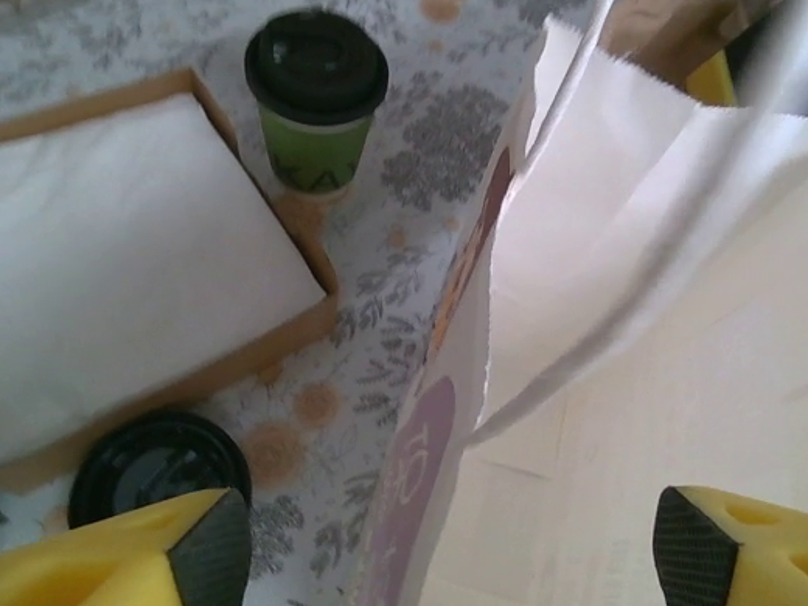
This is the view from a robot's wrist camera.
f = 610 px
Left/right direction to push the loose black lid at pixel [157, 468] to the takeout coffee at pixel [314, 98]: right.
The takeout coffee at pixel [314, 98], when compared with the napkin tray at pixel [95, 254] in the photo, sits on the right.
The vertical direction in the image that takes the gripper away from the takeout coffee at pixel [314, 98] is down.
